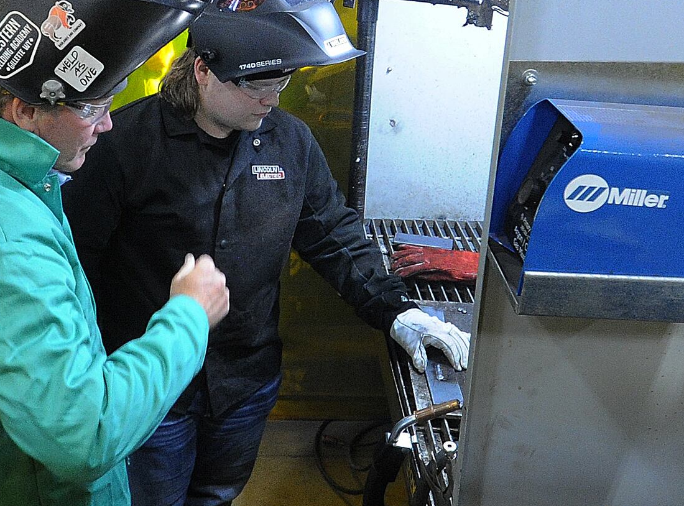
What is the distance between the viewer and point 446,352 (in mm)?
1625

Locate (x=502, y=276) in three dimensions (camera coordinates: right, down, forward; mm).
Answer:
(140, 21, 668)

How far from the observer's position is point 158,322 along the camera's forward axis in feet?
3.33

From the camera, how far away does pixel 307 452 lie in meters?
2.59

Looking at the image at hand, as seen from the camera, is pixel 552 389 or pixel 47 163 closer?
pixel 552 389

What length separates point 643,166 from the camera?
1.91 ft

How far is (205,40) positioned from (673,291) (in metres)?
1.02

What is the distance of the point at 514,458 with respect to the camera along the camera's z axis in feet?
2.72

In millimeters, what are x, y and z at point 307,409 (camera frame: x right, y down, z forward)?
(-124, 562, 2719)

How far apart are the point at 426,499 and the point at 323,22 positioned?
0.88 m

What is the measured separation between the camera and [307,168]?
65.2 inches

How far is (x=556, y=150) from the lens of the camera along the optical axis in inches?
26.0

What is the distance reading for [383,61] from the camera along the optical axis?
7.40 ft

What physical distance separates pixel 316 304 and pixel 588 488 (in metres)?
1.74

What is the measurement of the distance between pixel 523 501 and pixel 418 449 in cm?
43

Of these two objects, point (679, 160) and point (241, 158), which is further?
point (241, 158)

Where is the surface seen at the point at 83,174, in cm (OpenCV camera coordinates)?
(-50, -15, 146)

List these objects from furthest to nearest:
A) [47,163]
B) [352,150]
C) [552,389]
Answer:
[352,150], [47,163], [552,389]

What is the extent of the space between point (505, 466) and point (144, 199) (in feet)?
3.03

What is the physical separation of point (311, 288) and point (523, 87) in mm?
1868

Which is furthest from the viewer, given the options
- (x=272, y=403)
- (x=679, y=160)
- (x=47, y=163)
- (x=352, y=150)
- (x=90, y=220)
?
(x=352, y=150)

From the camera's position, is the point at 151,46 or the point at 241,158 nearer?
the point at 151,46

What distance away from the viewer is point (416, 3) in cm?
220
